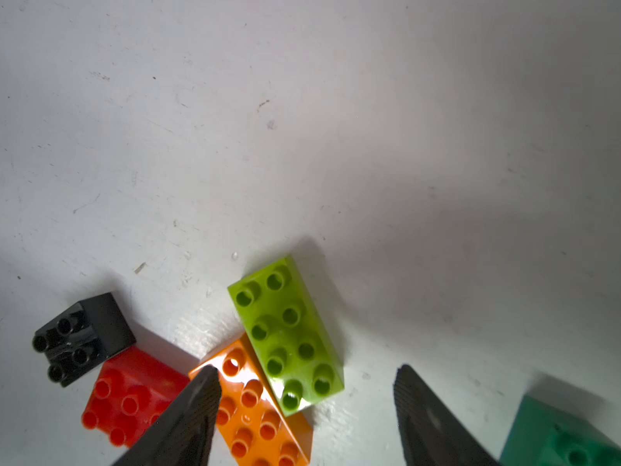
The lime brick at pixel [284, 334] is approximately 3 cm in width.
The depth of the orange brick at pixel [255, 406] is 12 cm.
